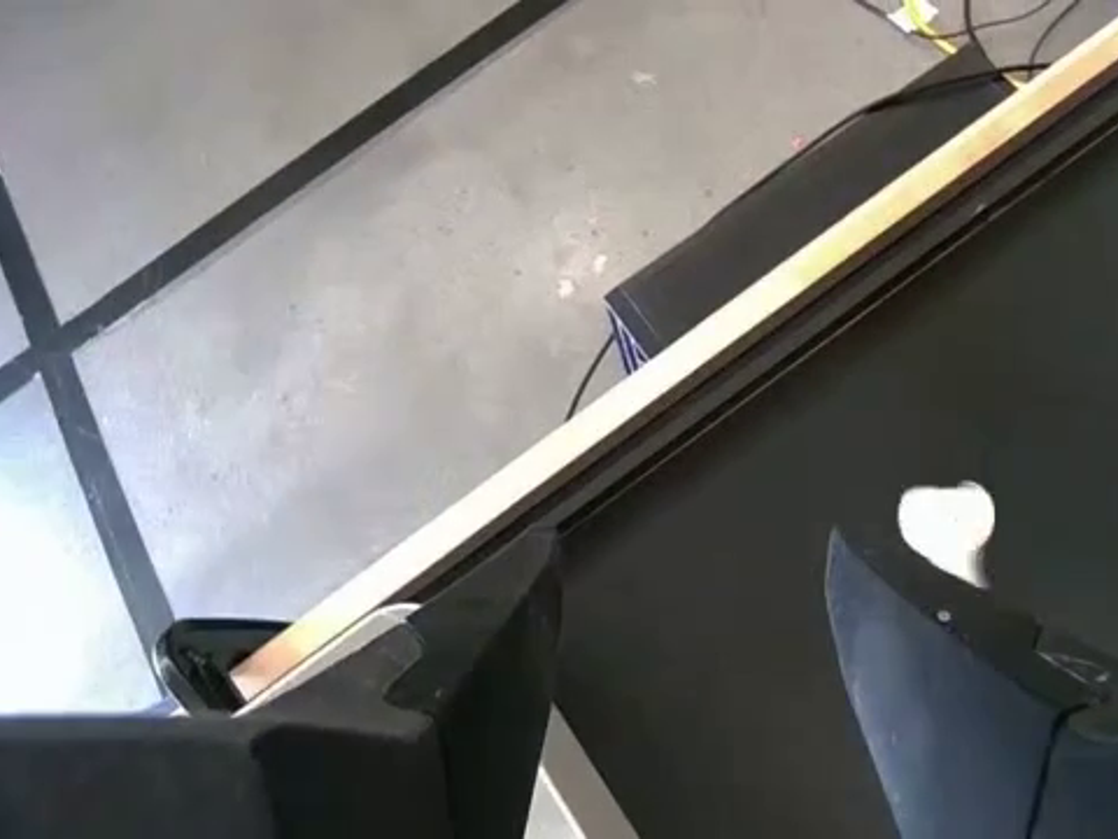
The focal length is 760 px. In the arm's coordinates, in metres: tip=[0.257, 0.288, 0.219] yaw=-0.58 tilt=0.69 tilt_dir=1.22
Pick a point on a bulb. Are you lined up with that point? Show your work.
Bulb: at (949, 525)
Going straight down, the gripper lands at: (754, 635)
Offset right in the image ≈ 0.082 m
Offset up in the image ≈ 0.042 m
Image right, in the arm's axes = (cos(yaw), sin(yaw)) = (cos(-0.58), sin(-0.58)) = (0.836, -0.548)
Image up, in the arm's axes = (-sin(yaw), cos(yaw)) = (0.548, 0.836)
Move = offset right · image right + offset up · image up = 0.082 · (0.836, -0.548) + 0.042 · (0.548, 0.836) = (0.092, -0.010) m
New position = tip + move = (0.257, 0.288) + (0.092, -0.010) = (0.349, 0.278) m
Length of the move = √(0.092² + (-0.010)²) = 0.093 m
Lined up (within 0.02 m)? 0.093 ≥ 0.02, so no
